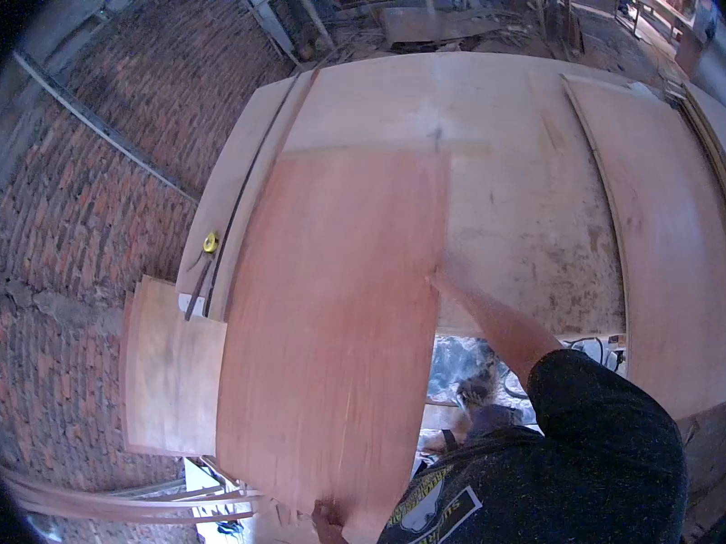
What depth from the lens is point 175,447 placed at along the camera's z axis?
1299mm

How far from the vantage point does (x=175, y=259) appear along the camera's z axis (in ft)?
5.841

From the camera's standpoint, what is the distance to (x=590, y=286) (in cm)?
55.0

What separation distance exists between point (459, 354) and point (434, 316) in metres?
0.817

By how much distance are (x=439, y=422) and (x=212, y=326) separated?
1536 mm

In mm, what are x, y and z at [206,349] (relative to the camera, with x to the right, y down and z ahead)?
(-1061, 514, 1613)

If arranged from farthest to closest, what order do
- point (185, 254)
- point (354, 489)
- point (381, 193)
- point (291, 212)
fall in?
1. point (185, 254)
2. point (291, 212)
3. point (381, 193)
4. point (354, 489)

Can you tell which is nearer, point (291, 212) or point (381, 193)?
point (381, 193)

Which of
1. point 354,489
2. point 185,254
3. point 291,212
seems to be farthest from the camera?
point 185,254

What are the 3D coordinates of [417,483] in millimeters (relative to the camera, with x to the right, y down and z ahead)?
(74, 309, 316)

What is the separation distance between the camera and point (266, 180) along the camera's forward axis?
974 millimetres

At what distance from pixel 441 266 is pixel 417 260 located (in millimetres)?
64

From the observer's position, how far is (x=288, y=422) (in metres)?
0.670

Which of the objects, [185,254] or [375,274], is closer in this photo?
[375,274]

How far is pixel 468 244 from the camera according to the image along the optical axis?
26.97 inches

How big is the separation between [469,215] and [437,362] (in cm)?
89.8

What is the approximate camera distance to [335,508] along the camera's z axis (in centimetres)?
54.2

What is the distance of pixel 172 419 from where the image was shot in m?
1.340

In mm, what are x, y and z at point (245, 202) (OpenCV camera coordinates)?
(-443, -261, 965)

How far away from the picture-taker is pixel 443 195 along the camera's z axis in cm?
74.4

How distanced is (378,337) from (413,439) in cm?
27.0

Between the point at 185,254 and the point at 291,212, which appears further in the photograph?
the point at 185,254

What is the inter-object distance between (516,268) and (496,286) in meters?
0.076
